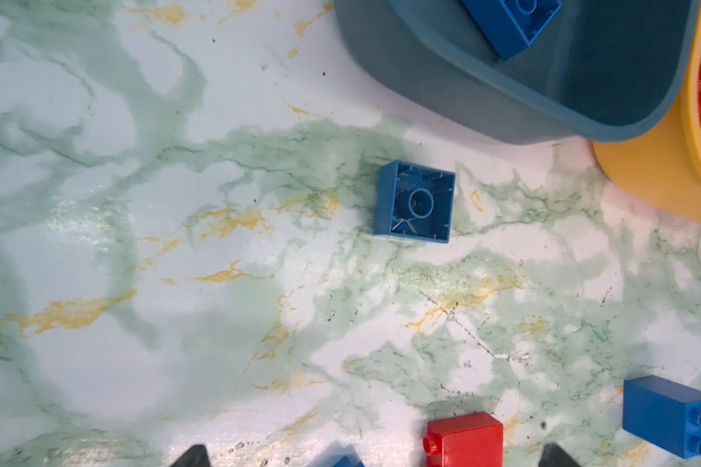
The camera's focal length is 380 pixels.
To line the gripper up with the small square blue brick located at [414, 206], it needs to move 0.023 m right.
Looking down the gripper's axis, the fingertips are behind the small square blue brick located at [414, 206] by 0.111 m.
